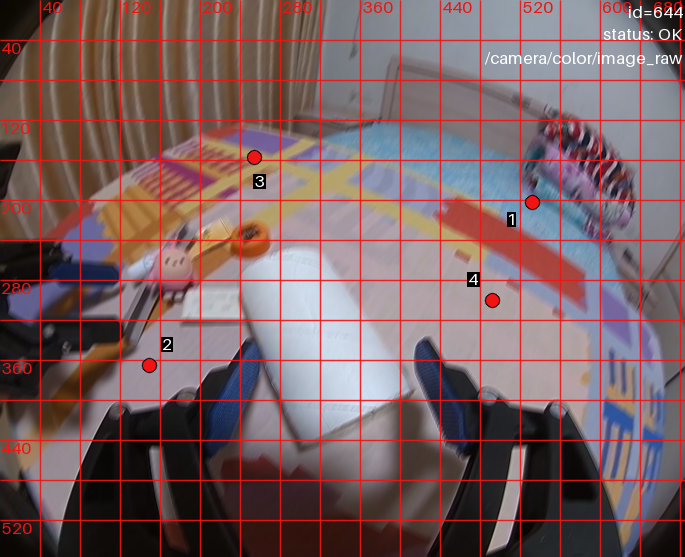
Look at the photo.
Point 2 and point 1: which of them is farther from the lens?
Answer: point 1
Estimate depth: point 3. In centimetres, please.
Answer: 29.4
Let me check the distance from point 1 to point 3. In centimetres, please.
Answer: 118.1
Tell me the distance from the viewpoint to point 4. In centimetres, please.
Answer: 16.9
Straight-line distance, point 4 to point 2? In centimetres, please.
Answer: 23.3
